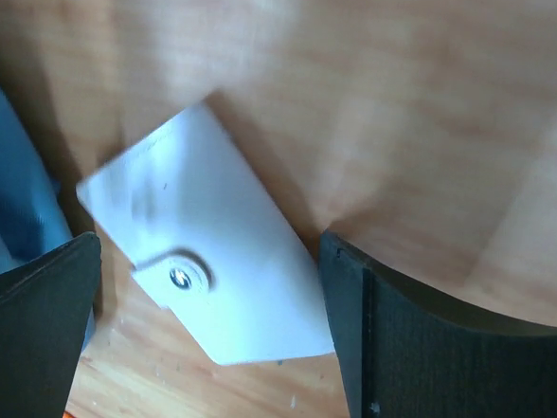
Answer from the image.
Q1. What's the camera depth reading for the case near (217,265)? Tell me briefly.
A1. Approximately 15.9 cm.

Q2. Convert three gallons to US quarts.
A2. 12 quarts

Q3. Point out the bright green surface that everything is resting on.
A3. The surface is brown and wood-toned, not green.

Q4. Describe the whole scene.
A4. A pale, flat item with a round metallic snap lies on a wood-toned surface between two dark gripper fingers. Part of a blue object is visible at the left edge, and a small bit of orange shows at the bottom left.

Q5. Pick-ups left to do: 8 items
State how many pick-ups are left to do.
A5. There are 8 items left to pick up.

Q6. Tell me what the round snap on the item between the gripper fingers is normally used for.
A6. A snap is normally used to fasten a flap or strap closed.

